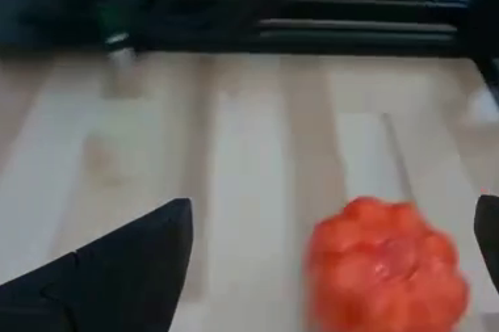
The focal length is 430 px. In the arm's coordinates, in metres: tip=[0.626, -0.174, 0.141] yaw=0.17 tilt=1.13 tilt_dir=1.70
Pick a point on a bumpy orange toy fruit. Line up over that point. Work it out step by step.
Bumpy orange toy fruit: at (388, 281)
Where the gripper would land: below the image
Offset right in the image ≈ 0.036 m
Offset up in the image ≈ 0.022 m
Image right, in the arm's axes = (cos(yaw), sin(yaw)) = (cos(0.17), sin(0.17)) = (0.986, 0.169)
Image up, in the arm's axes = (-sin(yaw), cos(yaw)) = (-0.169, 0.986)
Move = offset right × image right + offset up × image up = 0.036 × (0.986, 0.169) + 0.022 × (-0.169, 0.986) = (0.032, 0.028) m
New position = tip + move = (0.626, -0.174) + (0.032, 0.028) = (0.658, -0.146) m
Distance to move = √(0.032² + 0.028²) = 0.043 m
Lined up before the move (within 0.02 m)? 0.043 ≥ 0.02, so no
